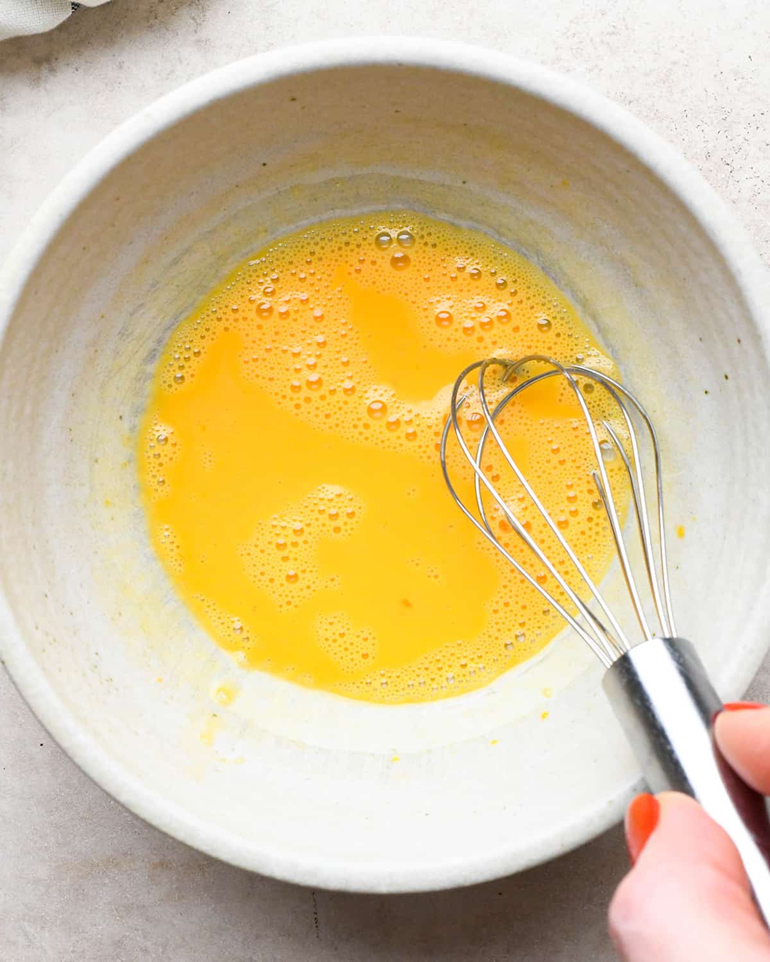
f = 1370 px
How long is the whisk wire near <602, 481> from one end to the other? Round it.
7 centimeters
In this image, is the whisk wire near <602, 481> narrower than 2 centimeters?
no
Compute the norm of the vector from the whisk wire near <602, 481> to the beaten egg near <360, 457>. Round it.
6 centimeters
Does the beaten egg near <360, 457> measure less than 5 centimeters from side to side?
no
